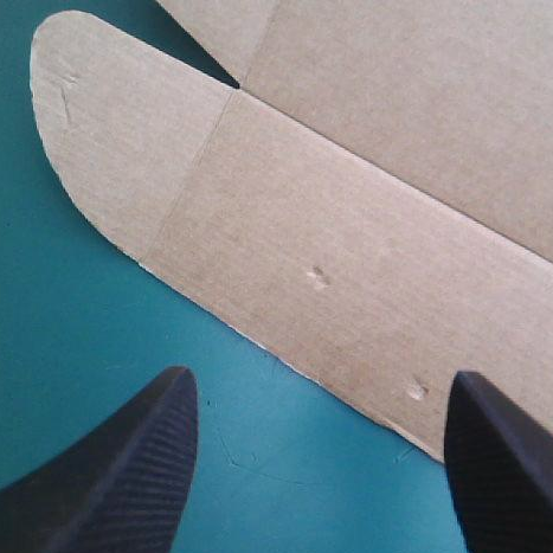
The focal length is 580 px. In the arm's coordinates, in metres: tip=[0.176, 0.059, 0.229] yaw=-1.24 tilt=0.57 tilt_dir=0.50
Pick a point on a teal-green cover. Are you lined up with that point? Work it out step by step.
Teal-green cover: pixel (33, 333)
Going straight down, the gripper lands at: (350, 390)
Gap right in the image: about -0.156 m
Gap up in the image: about 0.025 m
Image right, in the arm's axes = (cos(yaw), sin(yaw)) = (cos(-1.24), sin(-1.24)) = (0.325, -0.946)
Image up, in the arm's axes = (-sin(yaw), cos(yaw)) = (0.946, 0.325)
Move = gap right * image right + gap up * image up = -0.156 * (0.325, -0.946) + 0.025 * (0.946, 0.325) = (-0.027, 0.156) m
Goal = tip + move = (0.176, 0.059) + (-0.027, 0.156) = (0.149, 0.215) m
Distance to move = sqrt((-0.027)^2 + 0.156^2) = 0.158 m
Lined up (within 0.02 m)? 0.158 >= 0.02, so no
